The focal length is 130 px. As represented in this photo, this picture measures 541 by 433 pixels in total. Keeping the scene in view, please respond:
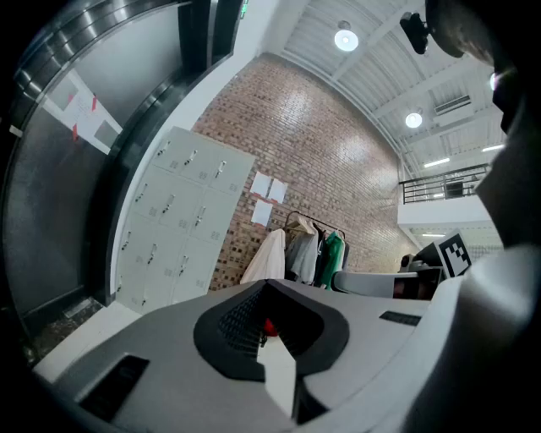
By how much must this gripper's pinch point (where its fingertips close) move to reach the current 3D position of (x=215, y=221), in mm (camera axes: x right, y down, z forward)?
(-456, 6, 922)

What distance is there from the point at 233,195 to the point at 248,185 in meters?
0.517

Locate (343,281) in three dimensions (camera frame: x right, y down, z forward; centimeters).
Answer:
(8.5, 7.7, 12.3)

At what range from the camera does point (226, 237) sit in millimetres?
1450

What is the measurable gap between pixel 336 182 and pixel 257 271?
6.489 ft

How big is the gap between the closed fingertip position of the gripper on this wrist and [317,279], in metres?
1.688

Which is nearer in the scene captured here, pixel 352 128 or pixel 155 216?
pixel 155 216

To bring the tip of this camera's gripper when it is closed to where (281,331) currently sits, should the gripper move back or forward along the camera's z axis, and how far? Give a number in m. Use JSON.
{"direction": "back", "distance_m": 0.035}

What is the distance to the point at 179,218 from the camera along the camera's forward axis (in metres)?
0.930

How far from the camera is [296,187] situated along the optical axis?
1802mm

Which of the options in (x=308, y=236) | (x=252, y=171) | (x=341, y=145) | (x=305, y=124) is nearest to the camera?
(x=308, y=236)

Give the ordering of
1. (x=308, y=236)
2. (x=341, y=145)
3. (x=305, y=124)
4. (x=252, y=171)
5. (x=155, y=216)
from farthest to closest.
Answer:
(x=341, y=145) > (x=305, y=124) > (x=252, y=171) > (x=308, y=236) > (x=155, y=216)

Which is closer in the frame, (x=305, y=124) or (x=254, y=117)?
(x=254, y=117)

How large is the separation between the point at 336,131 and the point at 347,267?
2.809 m

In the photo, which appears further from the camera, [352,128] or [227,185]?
[352,128]

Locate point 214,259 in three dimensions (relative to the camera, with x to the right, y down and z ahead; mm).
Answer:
(-466, 386, 1006)

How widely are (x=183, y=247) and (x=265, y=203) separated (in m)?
1.047

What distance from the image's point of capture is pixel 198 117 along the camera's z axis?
1.358m

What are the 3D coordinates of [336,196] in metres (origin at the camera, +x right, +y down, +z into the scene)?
(1.197, -0.309, 2.080)

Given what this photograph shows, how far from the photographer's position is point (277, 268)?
120.7 centimetres

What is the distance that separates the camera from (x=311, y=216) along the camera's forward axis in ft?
6.109

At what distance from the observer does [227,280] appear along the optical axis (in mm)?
1418

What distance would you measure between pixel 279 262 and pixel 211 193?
92.1 cm

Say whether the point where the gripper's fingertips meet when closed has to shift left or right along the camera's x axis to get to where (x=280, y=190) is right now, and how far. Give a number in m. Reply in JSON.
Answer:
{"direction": "right", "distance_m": 0.146}

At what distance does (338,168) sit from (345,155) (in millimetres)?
467

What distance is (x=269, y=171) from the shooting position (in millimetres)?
1678

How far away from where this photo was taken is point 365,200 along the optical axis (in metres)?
2.405
